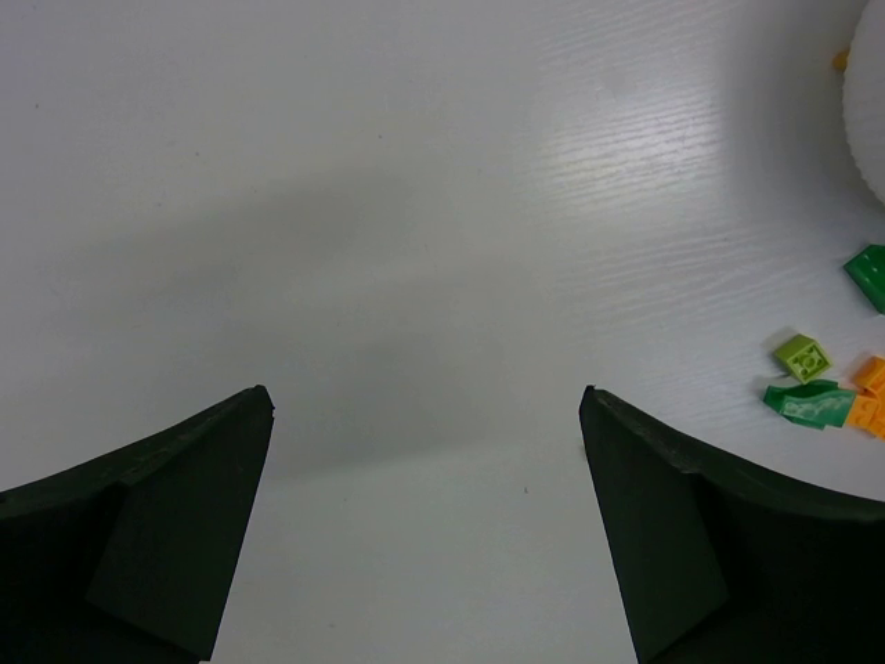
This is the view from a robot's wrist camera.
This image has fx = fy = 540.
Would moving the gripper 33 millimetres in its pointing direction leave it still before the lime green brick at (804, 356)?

Yes.

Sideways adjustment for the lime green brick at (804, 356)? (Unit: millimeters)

Right by 177 millimetres.

